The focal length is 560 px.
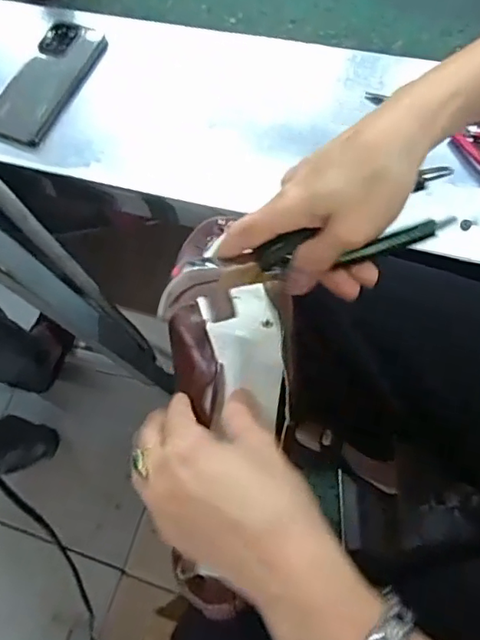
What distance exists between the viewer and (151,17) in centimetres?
68.9

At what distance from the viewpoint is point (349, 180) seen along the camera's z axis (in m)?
0.28

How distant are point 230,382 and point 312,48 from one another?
0.43m

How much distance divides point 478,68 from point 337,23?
1.473 feet

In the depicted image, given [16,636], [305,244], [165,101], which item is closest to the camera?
[305,244]

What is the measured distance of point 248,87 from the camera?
60.7cm

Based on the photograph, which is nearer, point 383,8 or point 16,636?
point 383,8

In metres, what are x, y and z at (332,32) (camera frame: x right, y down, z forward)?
(0.116, -0.361, 0.647)

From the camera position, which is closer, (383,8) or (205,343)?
(205,343)

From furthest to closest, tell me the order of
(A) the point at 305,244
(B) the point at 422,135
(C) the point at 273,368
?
(C) the point at 273,368, (A) the point at 305,244, (B) the point at 422,135

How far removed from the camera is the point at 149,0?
2.286ft

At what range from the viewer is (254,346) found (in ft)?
1.26

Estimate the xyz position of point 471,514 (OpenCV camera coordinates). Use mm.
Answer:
(213, 174, 529)

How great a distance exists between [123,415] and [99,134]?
0.91m

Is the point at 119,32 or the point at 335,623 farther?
the point at 119,32

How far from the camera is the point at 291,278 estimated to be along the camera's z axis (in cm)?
34.1

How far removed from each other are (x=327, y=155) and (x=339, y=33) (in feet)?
1.46

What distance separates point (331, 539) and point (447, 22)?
61.1 centimetres

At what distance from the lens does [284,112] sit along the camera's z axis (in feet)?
1.94

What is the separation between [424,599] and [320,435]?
1.299 feet

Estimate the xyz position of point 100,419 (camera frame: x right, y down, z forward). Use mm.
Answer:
(-326, 224, 1380)

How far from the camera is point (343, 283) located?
14.31 inches

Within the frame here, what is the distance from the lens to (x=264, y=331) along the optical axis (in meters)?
0.39
